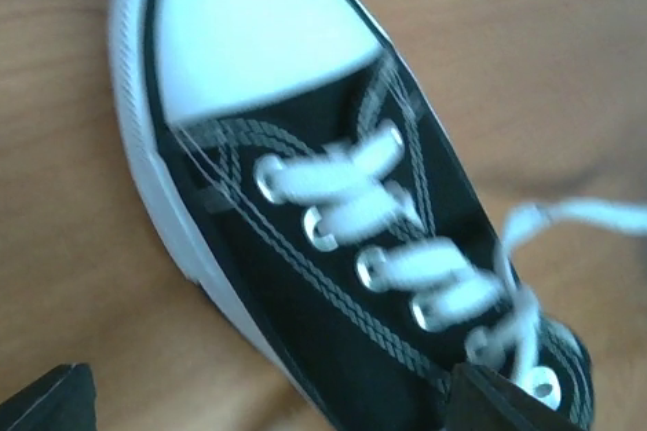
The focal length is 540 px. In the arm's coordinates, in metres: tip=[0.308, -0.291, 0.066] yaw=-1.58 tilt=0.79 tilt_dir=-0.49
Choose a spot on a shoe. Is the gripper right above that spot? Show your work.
Shoe: pixel (303, 185)
Spot straight below the gripper: (186, 379)
Error right in the picture ≈ 0.016 m
Error up in the picture ≈ 0.045 m
Picture right, in the arm's axes = (cos(yaw), sin(yaw)) = (cos(-1.58), sin(-1.58)) = (-0.009, -1.000)
Picture up, in the arm's axes = (-sin(yaw), cos(yaw)) = (1.000, -0.009)
Move = error right * picture right + error up * picture up = 0.016 * (-0.009, -1.000) + 0.045 * (1.000, -0.009) = (0.045, -0.016) m
New position = tip + move = (0.308, -0.291) + (0.045, -0.016) = (0.353, -0.307) m
Distance to move = sqrt(0.045^2 + (-0.016)^2) = 0.048 m
Lined up (within 0.02 m)? 0.048 >= 0.02, so no
